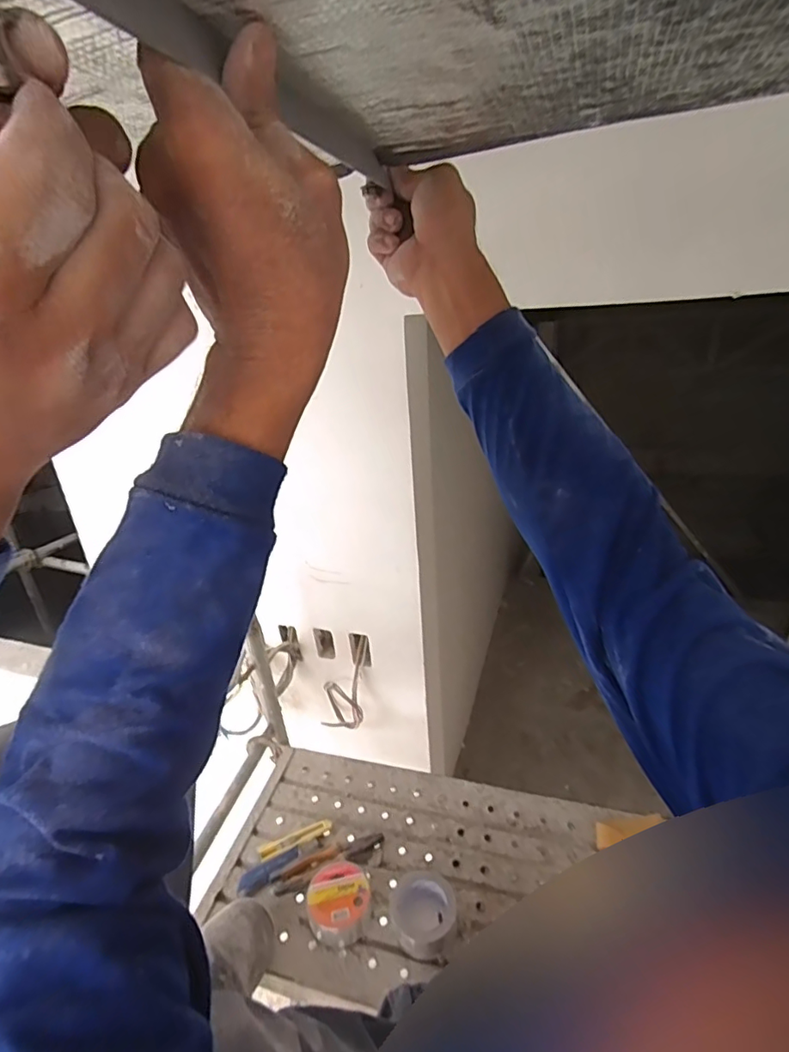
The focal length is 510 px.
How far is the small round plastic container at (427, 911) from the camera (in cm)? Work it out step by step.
Opposite edges: (423, 871), (423, 961)
Physical size ≈ 14.8 cm
Size in the image = 961 - 871 = 90 px
Distance from the camera = focal length · physical size / size in the image = 510 · 14.8 / 90 = 83.9 cm
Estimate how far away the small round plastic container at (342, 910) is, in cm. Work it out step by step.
Opposite edges: (339, 860), (339, 948)
Physical size ≈ 14.6 cm
Size in the image = 948 - 860 = 88 px
Distance from the camera = focal length · physical size / size in the image = 510 · 14.6 / 88 = 84.6 cm
